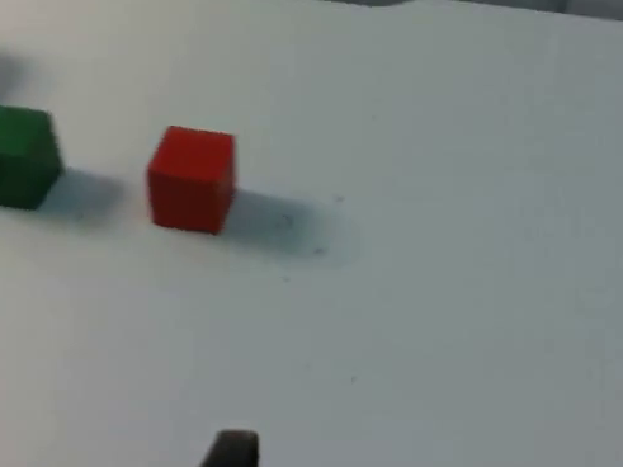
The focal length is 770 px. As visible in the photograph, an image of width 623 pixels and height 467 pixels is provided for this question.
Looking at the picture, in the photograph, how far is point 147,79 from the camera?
2.184ft

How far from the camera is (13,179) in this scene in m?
0.53

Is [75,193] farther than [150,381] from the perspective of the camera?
Yes

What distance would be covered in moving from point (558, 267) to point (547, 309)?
0.04 meters

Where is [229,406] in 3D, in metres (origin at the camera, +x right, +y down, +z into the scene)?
(-0.048, 0.101, 0.443)

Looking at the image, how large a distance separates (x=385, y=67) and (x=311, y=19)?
0.10 metres

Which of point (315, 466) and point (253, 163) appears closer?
point (315, 466)

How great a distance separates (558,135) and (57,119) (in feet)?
1.31

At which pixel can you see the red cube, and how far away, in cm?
[190, 178], 50.7 cm

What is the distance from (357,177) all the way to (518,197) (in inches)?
4.66

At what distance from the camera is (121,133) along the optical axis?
615 mm

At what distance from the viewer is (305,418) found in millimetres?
439

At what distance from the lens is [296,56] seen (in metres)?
0.69

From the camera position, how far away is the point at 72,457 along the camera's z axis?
1.369 feet

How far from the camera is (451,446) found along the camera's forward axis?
1.411 feet

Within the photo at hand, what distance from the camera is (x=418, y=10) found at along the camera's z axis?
2.474 ft

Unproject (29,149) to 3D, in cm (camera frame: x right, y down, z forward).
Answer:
(-19.1, -5.7, 52.6)

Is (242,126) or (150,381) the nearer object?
(150,381)
